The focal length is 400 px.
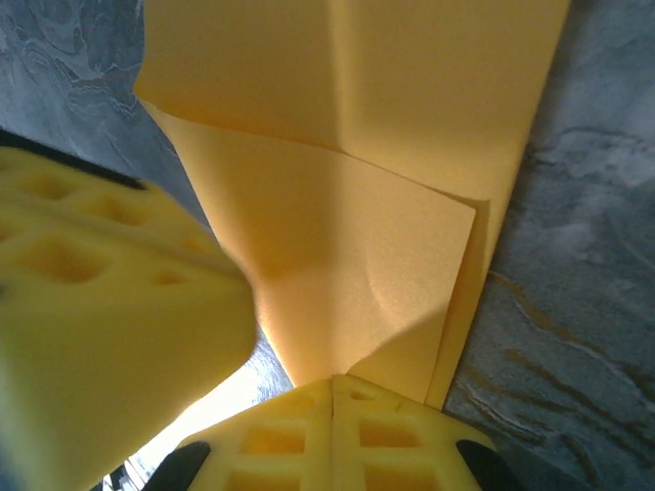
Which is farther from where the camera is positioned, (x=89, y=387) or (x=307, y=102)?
(x=307, y=102)

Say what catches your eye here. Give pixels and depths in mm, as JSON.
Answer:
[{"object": "paper", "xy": [368, 205], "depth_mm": 72}]

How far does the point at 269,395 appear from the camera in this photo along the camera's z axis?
12.0 cm

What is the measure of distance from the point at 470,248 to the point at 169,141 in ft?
0.301

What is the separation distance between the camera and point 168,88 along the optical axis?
106 millimetres

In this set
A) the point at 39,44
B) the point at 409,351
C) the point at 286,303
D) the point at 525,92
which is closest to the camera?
the point at 525,92

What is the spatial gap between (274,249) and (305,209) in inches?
0.62

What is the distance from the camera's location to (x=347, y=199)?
75 mm

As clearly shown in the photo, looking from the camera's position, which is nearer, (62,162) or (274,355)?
(62,162)

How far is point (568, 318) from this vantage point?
0.179ft

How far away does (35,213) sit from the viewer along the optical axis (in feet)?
0.202

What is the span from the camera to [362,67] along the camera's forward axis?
6.4 cm

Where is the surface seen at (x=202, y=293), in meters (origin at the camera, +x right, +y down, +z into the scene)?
(-0.020, 0.007, 0.062)

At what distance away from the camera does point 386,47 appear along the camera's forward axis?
0.198ft

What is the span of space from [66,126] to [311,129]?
0.150 meters

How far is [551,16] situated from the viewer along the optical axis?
46 mm

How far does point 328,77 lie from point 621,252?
0.170 feet

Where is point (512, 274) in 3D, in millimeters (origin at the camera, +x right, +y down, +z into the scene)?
(27, 4, 58)
